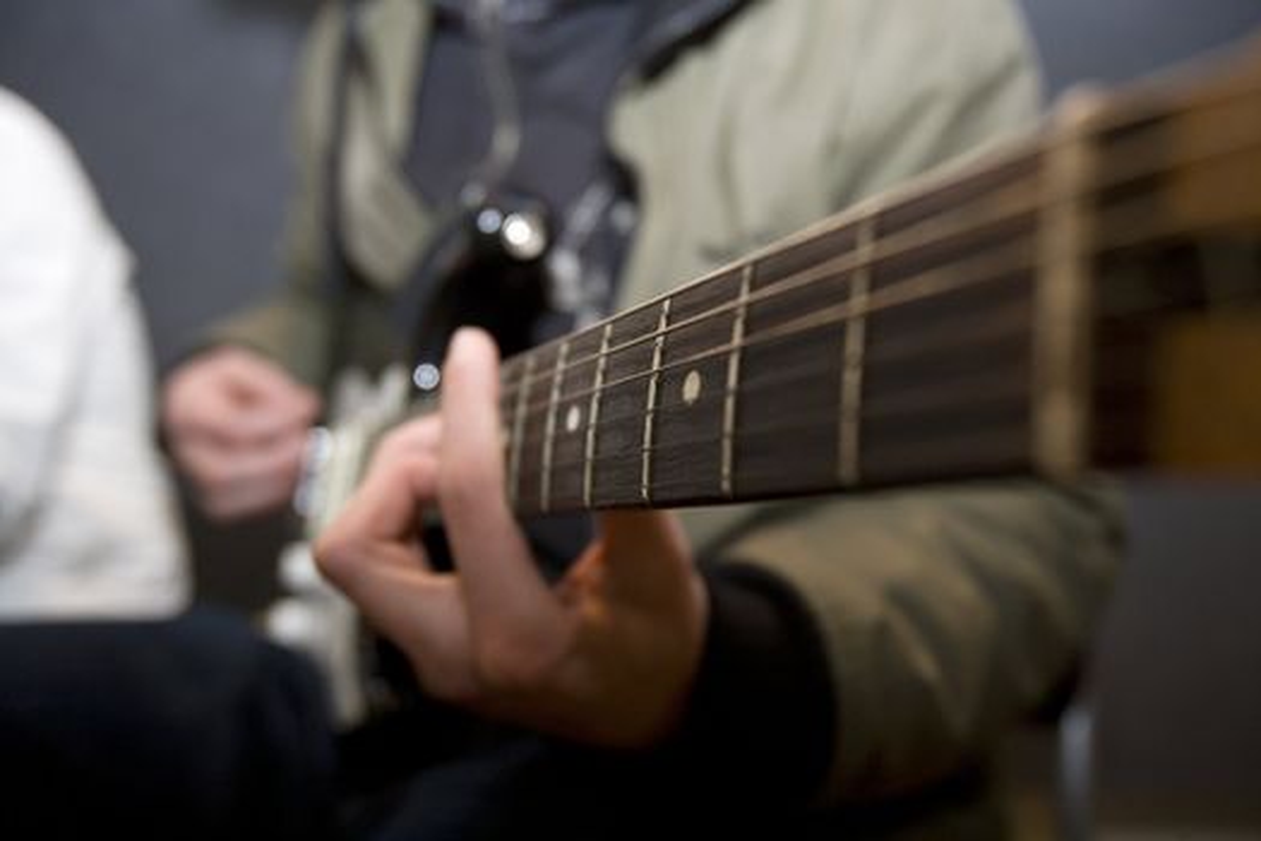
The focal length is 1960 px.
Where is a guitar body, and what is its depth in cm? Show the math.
Pixel: (347, 452)
Edge pixels: (337, 717), (505, 212)
Size in pixels = √((505 − 337)² + (717 − 212)²) = 532 px
Real size ≈ 29.0 cm
Distance = focal length × real size / size in pixels = 1960 × 29.0 / 532 = 106.8 cm
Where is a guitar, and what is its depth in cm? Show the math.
Pixel: (918, 337)
Edge pixels: (313, 532), (1257, 229)
Size in pixels = √((1257 − 313)² + (532 − 229)²) = 991 px
Real size ≈ 25.4 cm
Distance = focal length × real size / size in pixels = 1960 × 25.4 / 991 = 50.2 cm
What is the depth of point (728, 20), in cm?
108.2
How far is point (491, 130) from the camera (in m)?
1.26
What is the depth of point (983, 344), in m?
0.50
